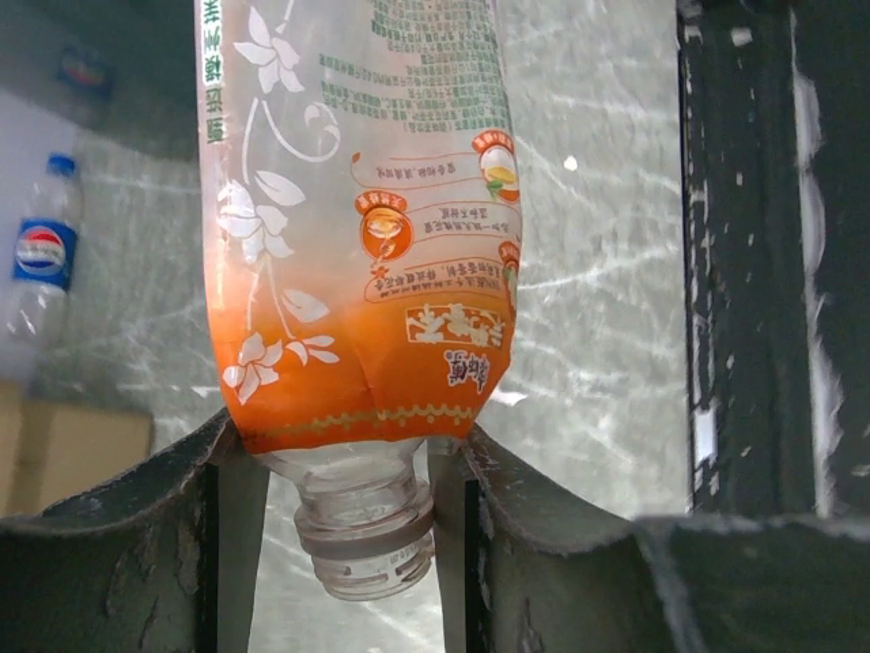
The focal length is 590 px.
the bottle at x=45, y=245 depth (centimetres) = 67.1
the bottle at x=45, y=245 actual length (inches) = 9.1
